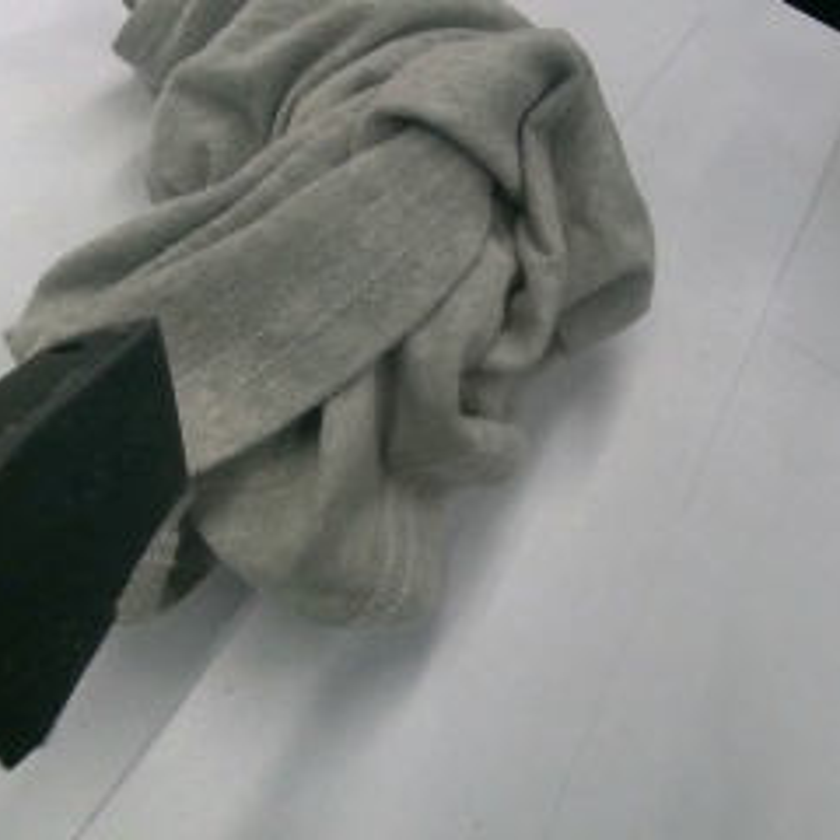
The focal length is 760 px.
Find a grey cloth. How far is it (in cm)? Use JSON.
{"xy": [390, 246], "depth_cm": 15.7}
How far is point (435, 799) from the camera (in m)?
0.183
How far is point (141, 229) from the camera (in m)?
0.160
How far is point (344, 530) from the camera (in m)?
0.159
